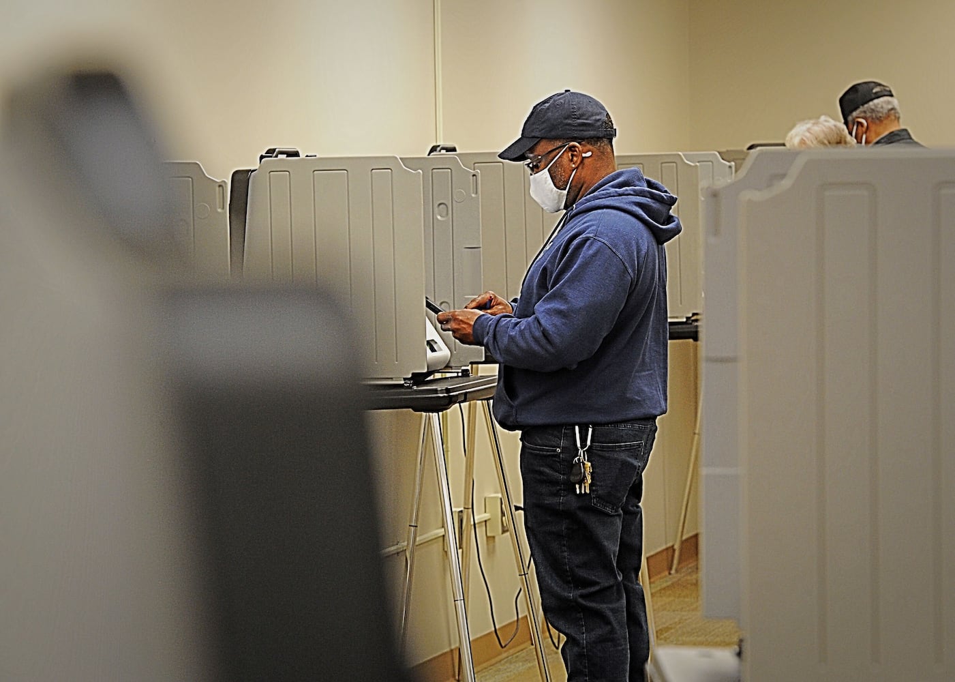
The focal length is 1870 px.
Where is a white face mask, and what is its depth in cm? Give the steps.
Location: (549, 188)
Opposite edges: (542, 209), (568, 142)
Apparent size = √((568 - 542)² + (209 - 142)²) = 72 px
Real size ≈ 14.9 cm
Distance = focal length × real size / apparent size = 1870 × 14.9 / 72 = 387.0 cm
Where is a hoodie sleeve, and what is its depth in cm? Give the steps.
Location: (564, 312)
Opposite edges: (502, 362), (623, 261)
Apparent size = √((623 - 502)² + (362 - 261)²) = 158 px
Real size ≈ 30.7 cm
Distance = focal length × real size / apparent size = 1870 × 30.7 / 158 = 363.3 cm
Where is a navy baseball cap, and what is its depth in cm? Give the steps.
Location: (561, 122)
Opposite edges: (497, 155), (604, 107)
Apparent size = √((604 - 497)² + (155 - 107)²) = 117 px
Real size ≈ 24.1 cm
Distance = focal length × real size / apparent size = 1870 × 24.1 / 117 = 385.2 cm
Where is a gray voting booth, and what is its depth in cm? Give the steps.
Location: (726, 386)
Opposite edges: (711, 615), (754, 153)
Apparent size = √((754 - 711)² + (615 - 153)²) = 464 px
Real size ≈ 57.6 cm
Distance = focal length × real size / apparent size = 1870 × 57.6 / 464 = 232.1 cm
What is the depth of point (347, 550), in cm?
186.7
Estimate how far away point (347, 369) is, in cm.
186.4
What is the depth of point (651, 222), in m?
3.759
